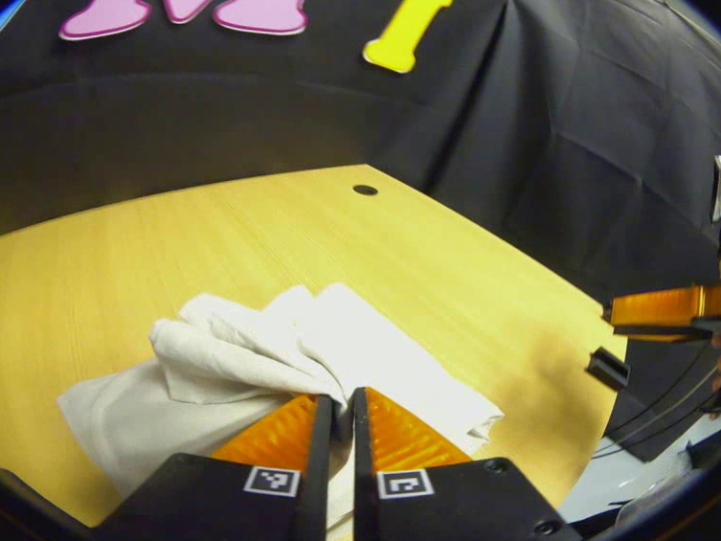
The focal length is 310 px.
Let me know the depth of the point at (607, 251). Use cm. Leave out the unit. 74.4
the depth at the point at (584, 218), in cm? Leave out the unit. 75.6
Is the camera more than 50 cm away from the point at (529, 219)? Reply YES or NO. YES
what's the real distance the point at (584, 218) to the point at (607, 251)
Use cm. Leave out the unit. 14.7
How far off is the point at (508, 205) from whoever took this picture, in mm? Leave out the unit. 850
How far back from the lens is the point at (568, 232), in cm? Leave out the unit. 79.8
